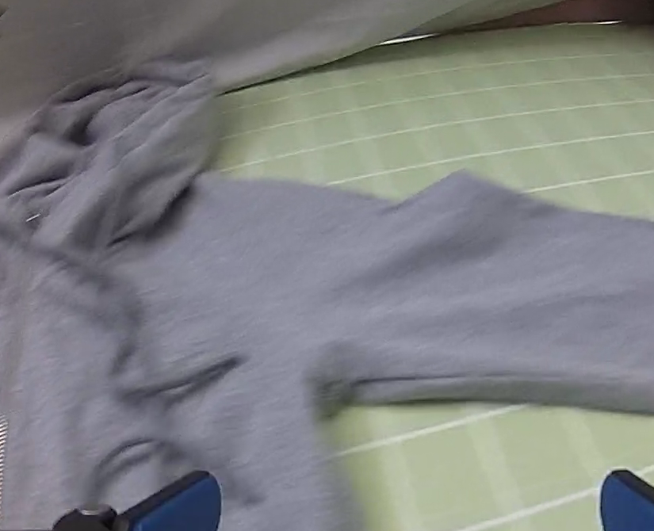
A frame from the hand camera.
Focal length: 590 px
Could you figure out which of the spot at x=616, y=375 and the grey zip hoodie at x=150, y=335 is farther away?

the grey zip hoodie at x=150, y=335

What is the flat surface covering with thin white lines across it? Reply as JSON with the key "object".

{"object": "green checked mat or cloth"}

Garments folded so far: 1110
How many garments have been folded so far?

So far, 1110 garments have been folded.

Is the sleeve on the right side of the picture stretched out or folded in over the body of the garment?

The sleeve is stretched out to the side.

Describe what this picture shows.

A grey hooded garment with a zip and drawstrings lies spread out on a green checked surface, with two blue-tipped gripper fingers at the bottom edge.

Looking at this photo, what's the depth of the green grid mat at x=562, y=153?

~37.2 cm

